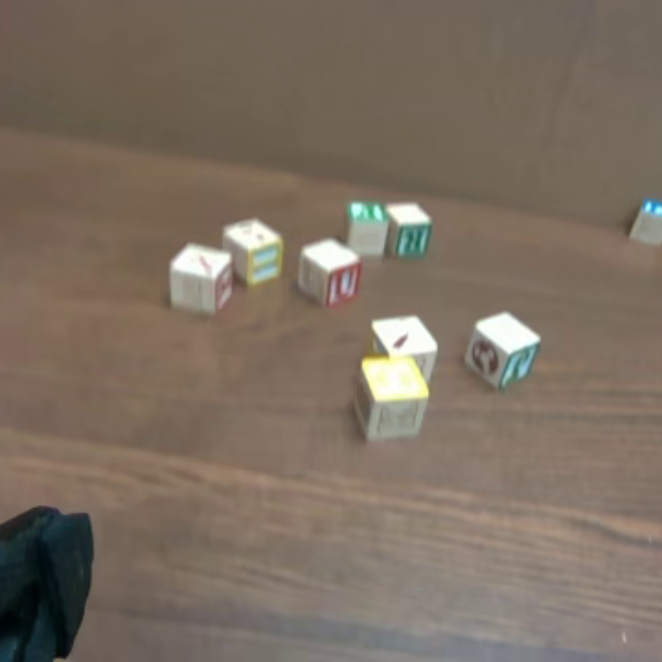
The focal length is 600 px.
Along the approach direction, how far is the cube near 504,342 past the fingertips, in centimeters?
about 24.4 cm

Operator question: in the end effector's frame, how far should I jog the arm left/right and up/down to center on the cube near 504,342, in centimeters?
right: 8.2 cm and down: 8.9 cm

